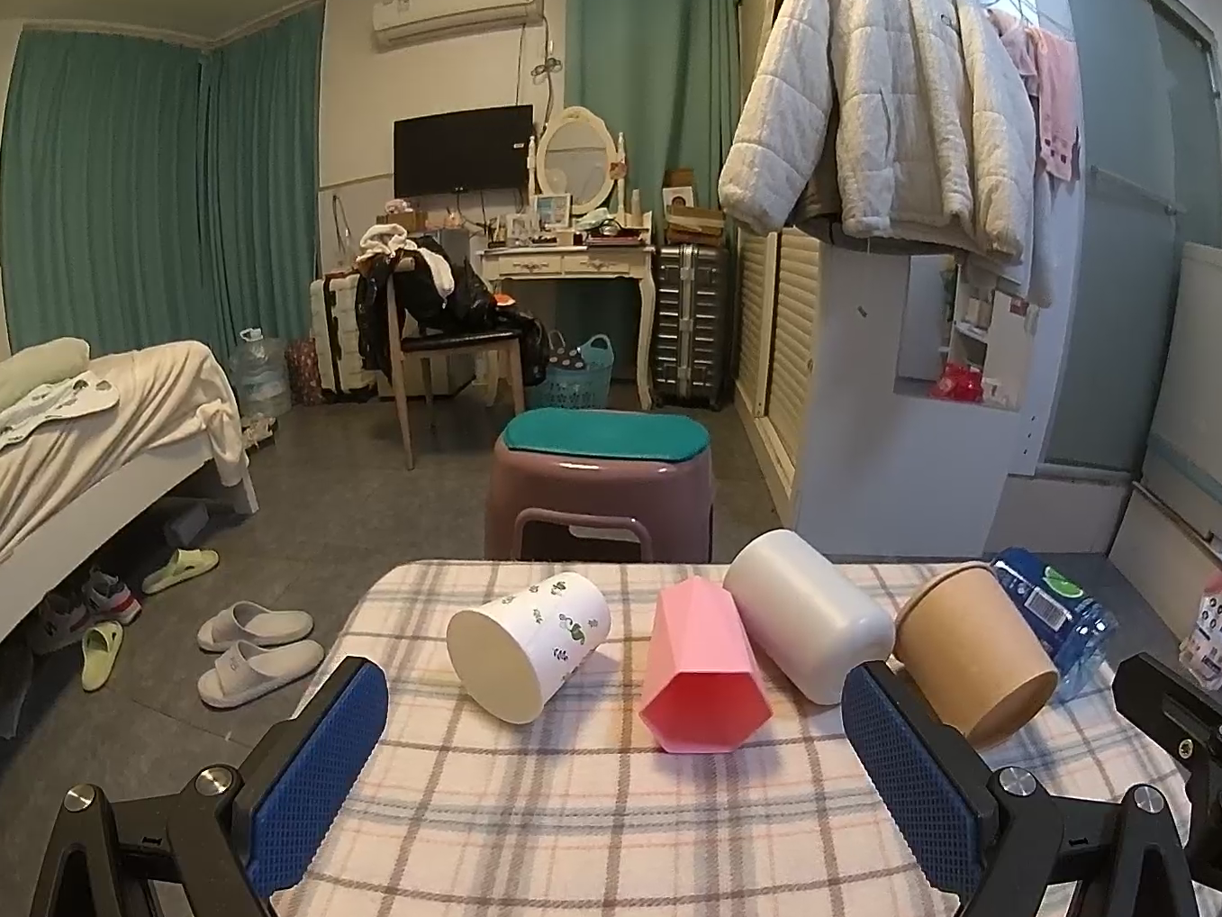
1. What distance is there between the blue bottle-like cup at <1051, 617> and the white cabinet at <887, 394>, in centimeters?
98.7 centimeters.
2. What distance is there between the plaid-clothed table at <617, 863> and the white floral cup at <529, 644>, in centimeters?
11.8 centimeters.
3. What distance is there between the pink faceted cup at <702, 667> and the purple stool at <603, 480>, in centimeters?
49.6 centimeters.
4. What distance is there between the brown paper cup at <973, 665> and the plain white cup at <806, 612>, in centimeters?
10.2 centimeters.
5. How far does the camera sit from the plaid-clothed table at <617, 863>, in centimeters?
21.8 centimeters.
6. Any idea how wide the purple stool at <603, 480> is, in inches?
12.7 inches.
